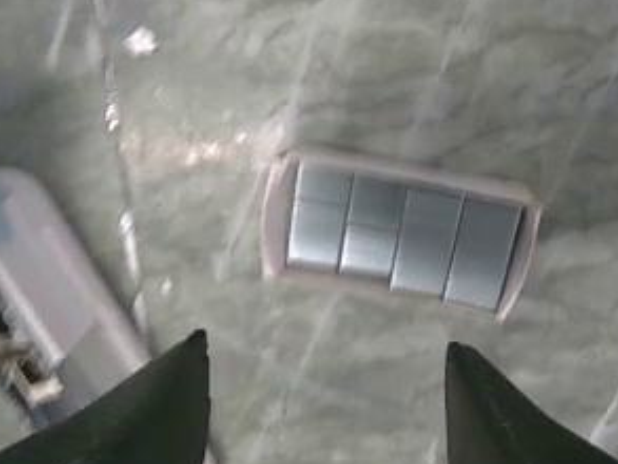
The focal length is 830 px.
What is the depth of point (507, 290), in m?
0.191
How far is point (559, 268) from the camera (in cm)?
20.0
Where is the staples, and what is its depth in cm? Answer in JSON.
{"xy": [397, 233], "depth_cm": 19.2}
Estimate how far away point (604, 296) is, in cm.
20.2
